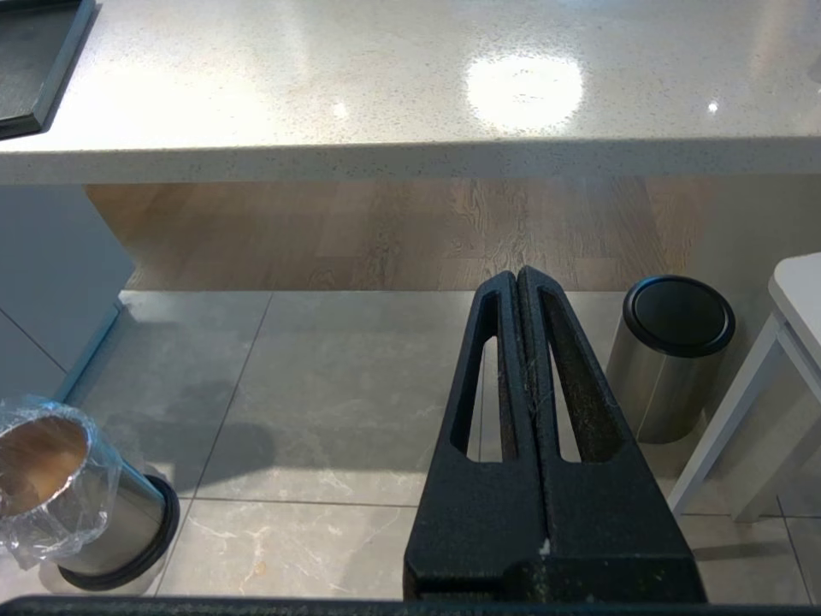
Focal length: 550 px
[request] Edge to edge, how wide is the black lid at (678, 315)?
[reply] 8 in.
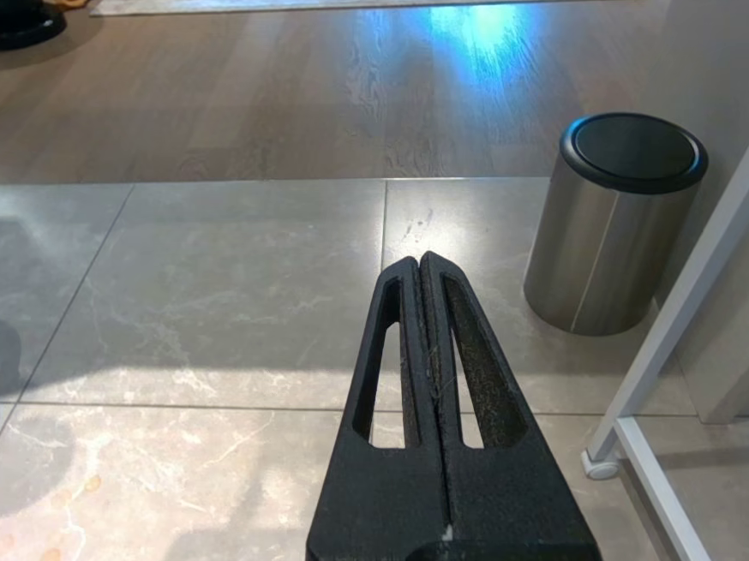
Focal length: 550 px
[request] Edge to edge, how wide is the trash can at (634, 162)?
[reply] 8 in.
